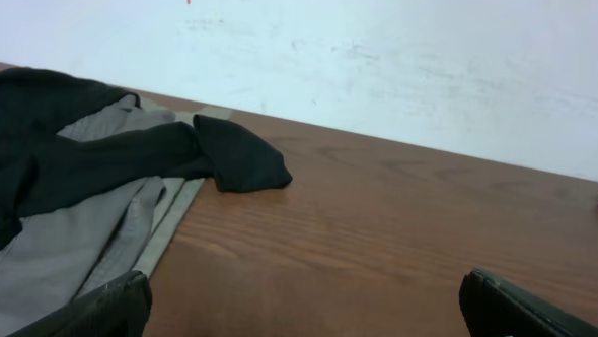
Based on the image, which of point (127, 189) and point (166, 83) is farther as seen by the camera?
point (166, 83)

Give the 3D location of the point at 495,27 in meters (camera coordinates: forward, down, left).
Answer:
(0.527, -0.230, -0.321)

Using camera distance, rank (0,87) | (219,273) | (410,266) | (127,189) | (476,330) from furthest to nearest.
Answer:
(0,87) > (410,266) > (127,189) > (219,273) > (476,330)

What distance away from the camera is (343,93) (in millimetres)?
592

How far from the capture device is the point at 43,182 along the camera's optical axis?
289mm

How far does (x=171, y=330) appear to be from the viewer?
0.809 feet

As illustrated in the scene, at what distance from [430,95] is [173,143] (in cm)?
44.4

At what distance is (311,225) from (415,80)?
1.156 feet

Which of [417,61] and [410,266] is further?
[417,61]

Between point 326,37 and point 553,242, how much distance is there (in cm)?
45.6

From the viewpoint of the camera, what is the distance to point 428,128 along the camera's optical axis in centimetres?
62.0

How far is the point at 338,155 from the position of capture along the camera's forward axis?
53.6 centimetres

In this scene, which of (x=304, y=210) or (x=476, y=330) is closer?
(x=476, y=330)

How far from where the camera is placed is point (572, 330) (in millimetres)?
59

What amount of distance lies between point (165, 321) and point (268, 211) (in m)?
0.162

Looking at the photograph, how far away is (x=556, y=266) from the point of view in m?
0.399

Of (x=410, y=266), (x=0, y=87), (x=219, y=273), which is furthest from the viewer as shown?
(x=0, y=87)

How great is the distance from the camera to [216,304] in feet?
0.893

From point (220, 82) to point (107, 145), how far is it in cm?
28.6

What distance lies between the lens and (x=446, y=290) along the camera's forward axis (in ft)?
1.087

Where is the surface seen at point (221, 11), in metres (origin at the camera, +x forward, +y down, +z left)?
(0.532, -0.252, 0.124)

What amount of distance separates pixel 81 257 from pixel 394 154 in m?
0.479

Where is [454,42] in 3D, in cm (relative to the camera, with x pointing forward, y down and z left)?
(54.0, -21.1, -26.0)
